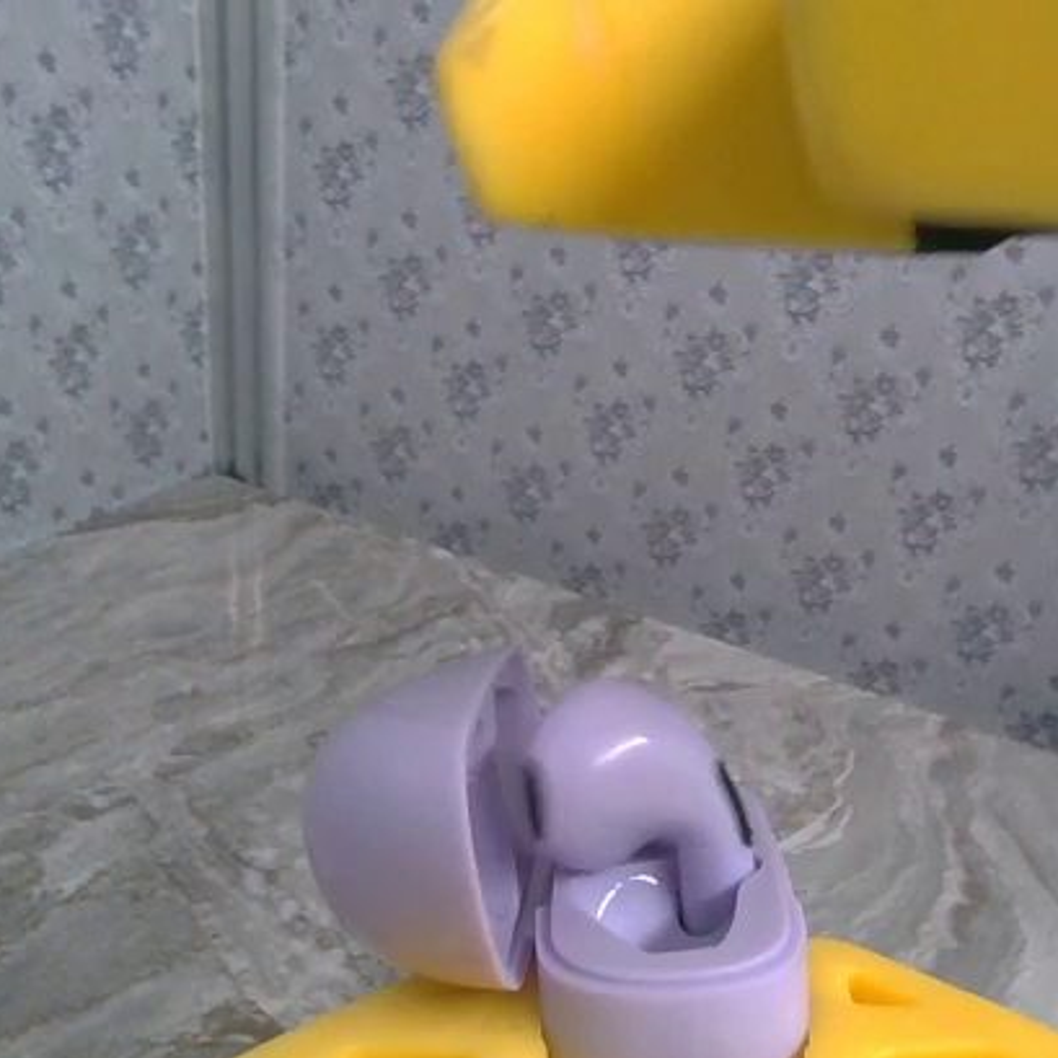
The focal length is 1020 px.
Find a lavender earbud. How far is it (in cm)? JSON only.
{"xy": [635, 777], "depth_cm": 7.8}
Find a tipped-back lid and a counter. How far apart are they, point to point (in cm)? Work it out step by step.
Tipped-back lid: pixel (420, 823), depth ≈ 7.4 cm
Counter: pixel (53, 728), depth ≈ 49.4 cm
Difference across the image ≈ 28.3 cm
Depth difference = 49.4 - 7.4 = 42.0 cm
Distance = √(difference across the image² + depth difference²) = √(28.3² + 42.0²) = 50.6 cm
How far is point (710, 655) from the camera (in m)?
0.671
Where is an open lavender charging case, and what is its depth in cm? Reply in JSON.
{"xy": [676, 997], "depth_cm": 7.0}
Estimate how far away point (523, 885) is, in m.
0.081
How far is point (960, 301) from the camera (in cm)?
62.0
